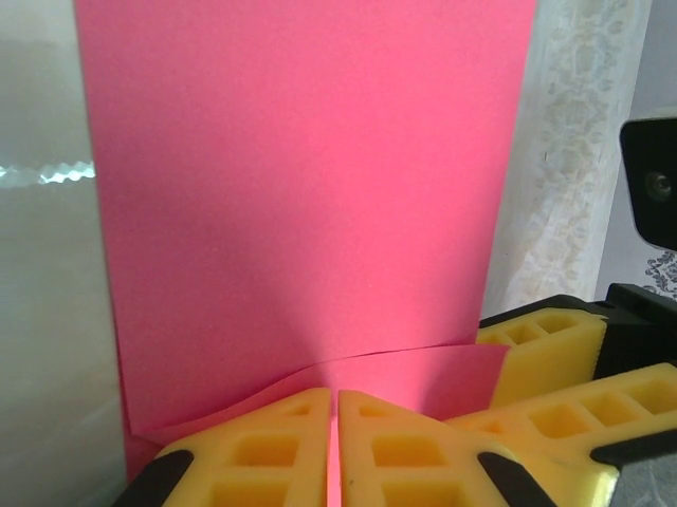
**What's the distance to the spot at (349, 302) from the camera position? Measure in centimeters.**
Approx. 9.5 cm

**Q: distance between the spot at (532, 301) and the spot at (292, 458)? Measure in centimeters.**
Approx. 21.2 cm

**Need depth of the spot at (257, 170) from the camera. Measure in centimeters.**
Approx. 7.1 cm

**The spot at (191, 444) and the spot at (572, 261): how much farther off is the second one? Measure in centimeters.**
Approx. 24.9 cm

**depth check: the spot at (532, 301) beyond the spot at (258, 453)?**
Yes

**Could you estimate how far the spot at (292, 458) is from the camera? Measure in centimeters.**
Approx. 7.1 cm

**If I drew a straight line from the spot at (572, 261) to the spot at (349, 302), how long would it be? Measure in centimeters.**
Approx. 28.4 cm

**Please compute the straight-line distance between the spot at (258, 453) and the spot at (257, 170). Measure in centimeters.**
Approx. 4.9 cm

